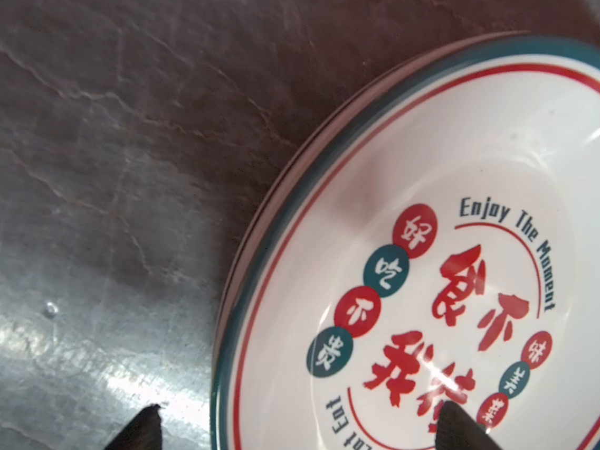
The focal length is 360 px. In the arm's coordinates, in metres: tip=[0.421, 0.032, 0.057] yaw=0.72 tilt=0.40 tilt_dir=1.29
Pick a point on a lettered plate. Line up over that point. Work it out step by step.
Lettered plate: at (459, 259)
Where the gripper would land: (280, 377)
Gap right in the picture ≈ 0.073 m
Gap up in the picture ≈ 0.025 m
Picture right, in the arm's axes = (cos(yaw), sin(yaw)) = (cos(0.72), sin(0.72)) = (0.752, 0.659)
Picture up, in the arm's axes = (-sin(yaw), cos(yaw)) = (-0.659, 0.752)
Move = gap right * picture right + gap up * picture up = 0.073 * (0.752, 0.659) + 0.025 * (-0.659, 0.752) = (0.038, 0.067) m
Target = tip + move = (0.421, 0.032) + (0.038, 0.067) = (0.459, 0.099) m
Length of the move = sqrt(0.038^2 + 0.067^2) = 0.077 m
Lined up already (within 0.02 m)? 0.077 >= 0.02, so no
